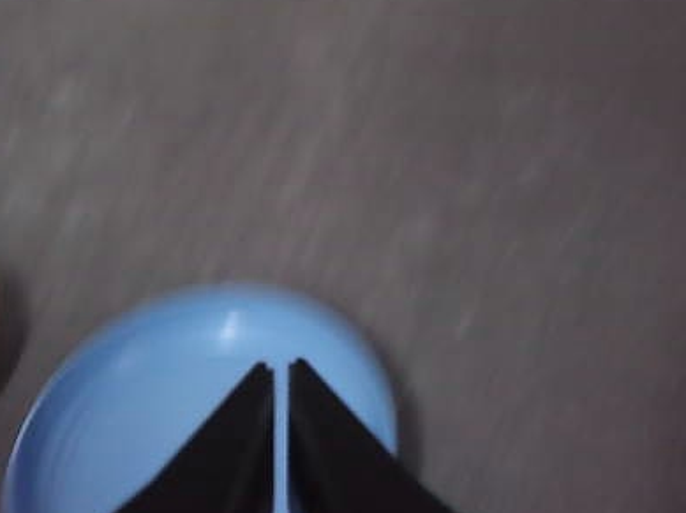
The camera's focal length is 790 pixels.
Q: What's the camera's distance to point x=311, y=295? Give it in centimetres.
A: I'd estimate 49 centimetres.
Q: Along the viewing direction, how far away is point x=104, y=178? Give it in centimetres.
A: Looks like 59 centimetres.
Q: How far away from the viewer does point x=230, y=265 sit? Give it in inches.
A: Estimated at 20 inches.
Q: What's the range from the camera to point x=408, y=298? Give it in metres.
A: Maybe 0.48 metres.
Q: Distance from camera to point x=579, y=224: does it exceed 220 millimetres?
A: yes
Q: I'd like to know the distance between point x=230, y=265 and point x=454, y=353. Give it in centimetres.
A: Looks like 16 centimetres.
